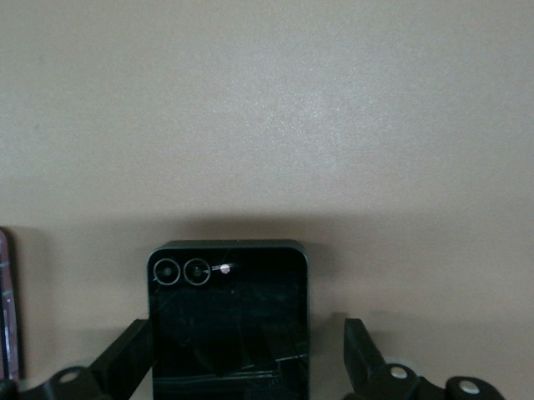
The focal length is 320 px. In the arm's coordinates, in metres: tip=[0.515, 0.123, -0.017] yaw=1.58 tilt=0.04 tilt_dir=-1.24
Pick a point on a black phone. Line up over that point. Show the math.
Black phone: at (229, 302)
Going straight down, the gripper lands at: (249, 325)
Offset right in the image ≈ -0.007 m
Offset up in the image ≈ 0.021 m
Image right, in the arm's axes = (cos(yaw), sin(yaw)) = (cos(1.58), sin(1.58)) = (-0.009, 1.000)
Image up, in the arm's axes = (-sin(yaw), cos(yaw)) = (-1.000, -0.009)
Move = offset right × image right + offset up × image up = -0.007 × (-0.009, 1.000) + 0.021 × (-1.000, -0.009) = (-0.021, -0.007) m
Target = tip + move = (0.515, 0.123) + (-0.021, -0.007) = (0.494, 0.116) m
Distance to move = √((-0.021)² + (-0.007)²) = 0.022 m
Lined up before the move (within 0.02 m)? 0.022 ≥ 0.02, so no
